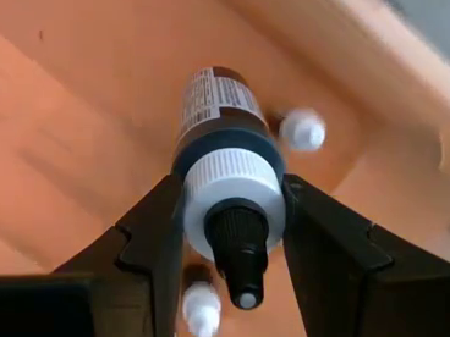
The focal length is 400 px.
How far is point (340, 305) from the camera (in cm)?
6.7
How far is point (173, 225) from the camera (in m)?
0.077
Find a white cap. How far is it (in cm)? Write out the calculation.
Position in the image: (303, 128)
Edges: (302, 109), (302, 150)
Apparent size = 150 - 109 = 41 px
Actual size ~ 1.8 cm
Depth = focal length * actual size / apparent size = 400 * 1.8 / 41 = 17.6 cm
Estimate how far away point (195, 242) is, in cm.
10.1
